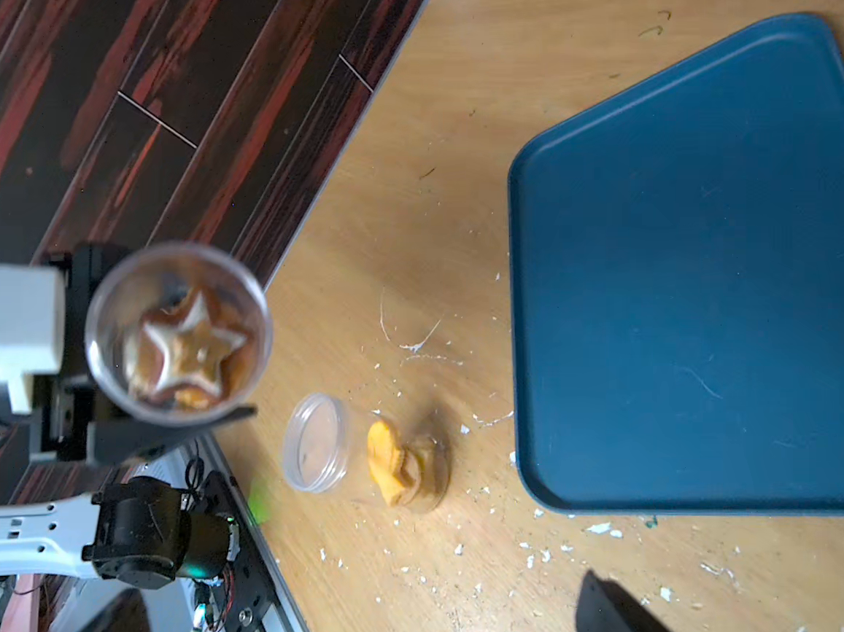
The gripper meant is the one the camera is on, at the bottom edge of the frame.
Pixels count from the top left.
How far are the fingers' ends from the blue tray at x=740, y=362, in inches? Just the number.
=> 11.7
